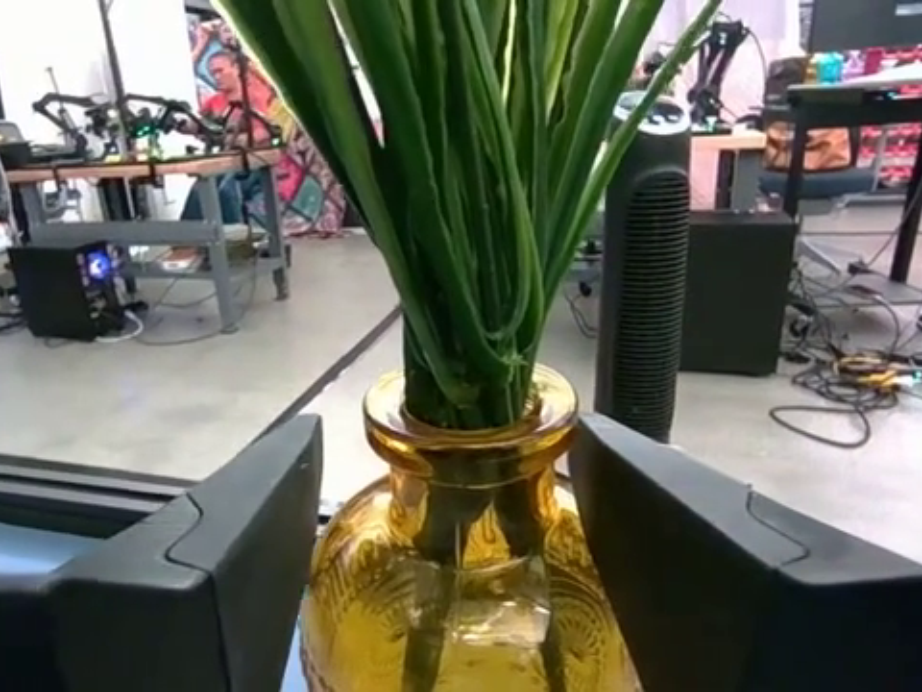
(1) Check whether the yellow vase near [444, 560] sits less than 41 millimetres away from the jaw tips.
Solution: yes
